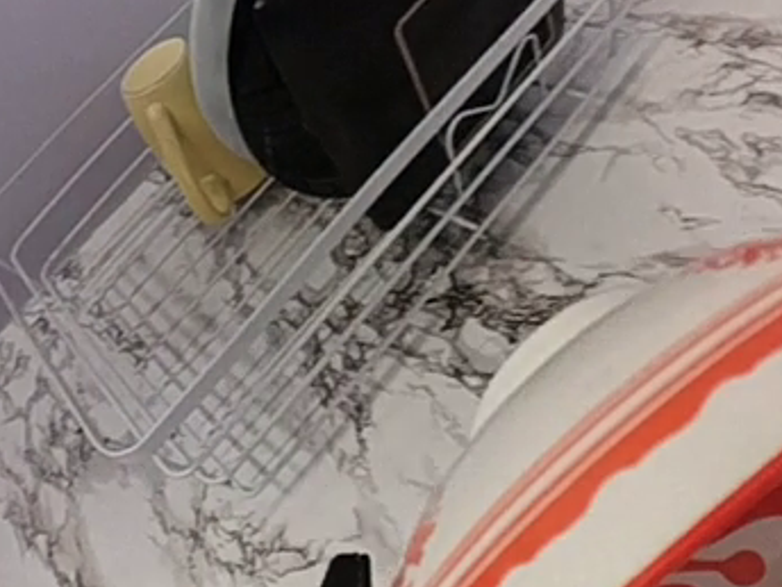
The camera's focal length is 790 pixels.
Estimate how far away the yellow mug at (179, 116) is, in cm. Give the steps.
True span: about 11.9 cm
Opposite edges: (143, 55), (232, 205)
Apparent span = sqrt((232 - 143)^2 + (205 - 55)^2) = 174 px
Distance = focal length * true span / apparent span = 790 * 11.9 / 174 = 54.0 cm
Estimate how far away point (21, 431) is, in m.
0.53
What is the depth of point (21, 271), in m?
0.66
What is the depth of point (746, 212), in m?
0.38
